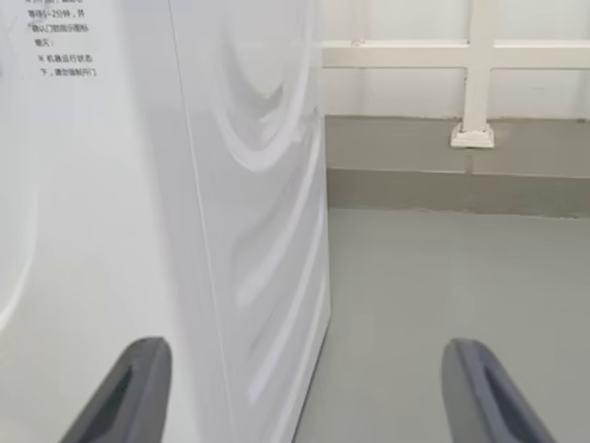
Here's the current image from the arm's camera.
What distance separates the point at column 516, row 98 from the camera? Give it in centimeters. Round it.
around 117 cm
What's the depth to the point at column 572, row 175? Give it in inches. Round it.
around 39 in
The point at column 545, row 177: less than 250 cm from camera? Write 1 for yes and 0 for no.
1
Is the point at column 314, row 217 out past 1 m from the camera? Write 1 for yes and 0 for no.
0
